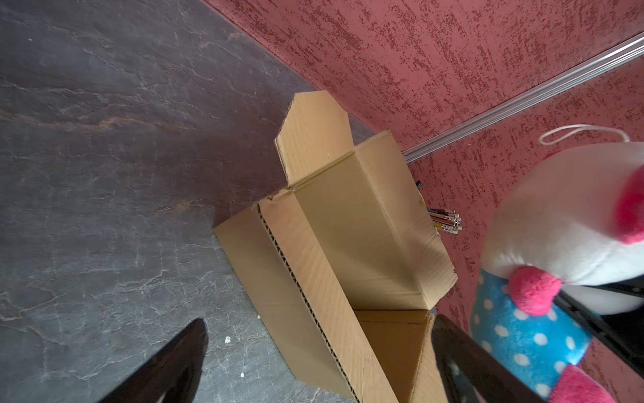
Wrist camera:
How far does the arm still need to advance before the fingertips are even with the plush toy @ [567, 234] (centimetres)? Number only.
5.8
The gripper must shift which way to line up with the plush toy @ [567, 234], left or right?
right
